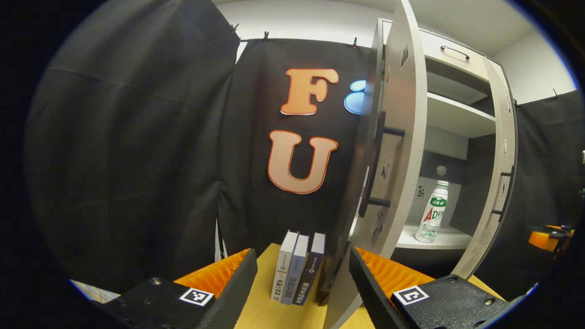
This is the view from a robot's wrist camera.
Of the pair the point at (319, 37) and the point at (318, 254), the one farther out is the point at (319, 37).
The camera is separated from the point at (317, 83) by 877 millimetres.
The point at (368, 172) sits 398 millimetres from the camera.
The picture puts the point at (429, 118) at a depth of 546 millimetres.
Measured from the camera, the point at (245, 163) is 937 millimetres away.
